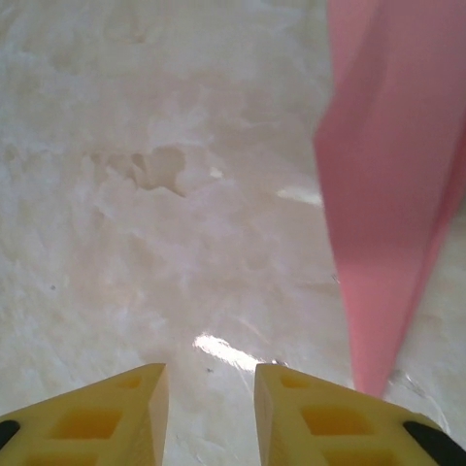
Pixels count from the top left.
Prompt: Where does the plane at (399, 184) sit laterally compared with the fingertips?
A) left by 78 millimeters
B) right by 78 millimeters
Response: B

Prompt: Is the plane at (399, 184) still farther away than 48 millimeters along the line the tool tip is pointing?
A) Yes
B) No
Response: A

